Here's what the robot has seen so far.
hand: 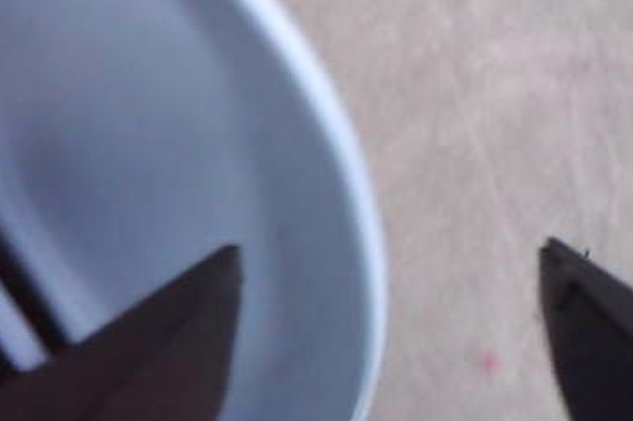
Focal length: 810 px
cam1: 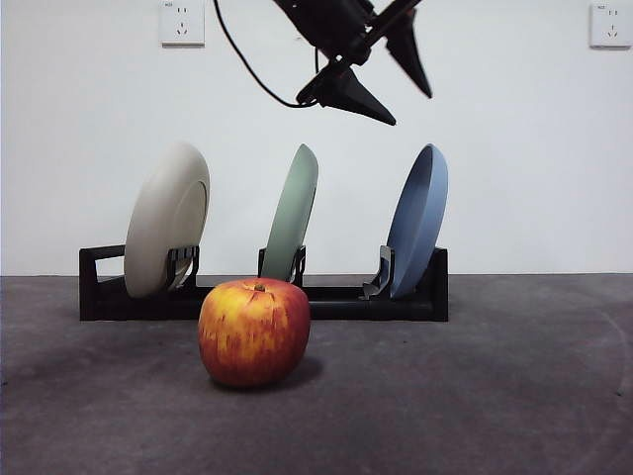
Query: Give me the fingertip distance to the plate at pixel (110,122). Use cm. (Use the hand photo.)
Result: 15.9
